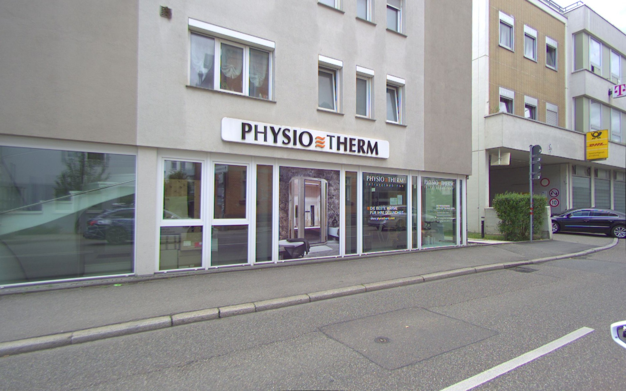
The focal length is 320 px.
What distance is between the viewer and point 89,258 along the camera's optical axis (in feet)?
31.4

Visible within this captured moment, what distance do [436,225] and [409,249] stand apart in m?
2.66

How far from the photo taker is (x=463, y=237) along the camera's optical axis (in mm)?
11926

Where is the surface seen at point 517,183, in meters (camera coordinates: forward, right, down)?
(23.07, 14.52, -0.97)

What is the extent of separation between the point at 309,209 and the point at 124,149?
4.42m

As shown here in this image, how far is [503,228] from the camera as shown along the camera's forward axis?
42.7ft

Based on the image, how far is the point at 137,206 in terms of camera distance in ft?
21.0

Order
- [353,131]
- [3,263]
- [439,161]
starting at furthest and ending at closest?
[439,161] → [353,131] → [3,263]

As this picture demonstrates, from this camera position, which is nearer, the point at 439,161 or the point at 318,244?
the point at 318,244

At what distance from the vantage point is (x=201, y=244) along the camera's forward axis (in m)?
7.12

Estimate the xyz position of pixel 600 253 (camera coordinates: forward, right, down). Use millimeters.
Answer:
(10079, 8960, 1691)

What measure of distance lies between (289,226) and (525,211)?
1046cm

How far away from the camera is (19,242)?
19.1 feet

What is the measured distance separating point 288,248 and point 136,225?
11.6 ft

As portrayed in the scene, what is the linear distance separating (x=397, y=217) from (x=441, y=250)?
3.16 m

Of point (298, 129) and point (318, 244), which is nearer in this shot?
point (298, 129)

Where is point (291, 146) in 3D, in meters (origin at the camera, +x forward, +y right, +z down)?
(8.12, -0.59, -1.24)

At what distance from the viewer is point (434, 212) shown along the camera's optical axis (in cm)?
1122

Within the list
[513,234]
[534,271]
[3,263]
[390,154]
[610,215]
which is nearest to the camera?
[3,263]

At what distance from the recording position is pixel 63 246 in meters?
7.15

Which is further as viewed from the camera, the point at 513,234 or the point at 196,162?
the point at 513,234

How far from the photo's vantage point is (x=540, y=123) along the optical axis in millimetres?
17422

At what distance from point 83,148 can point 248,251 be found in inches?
152
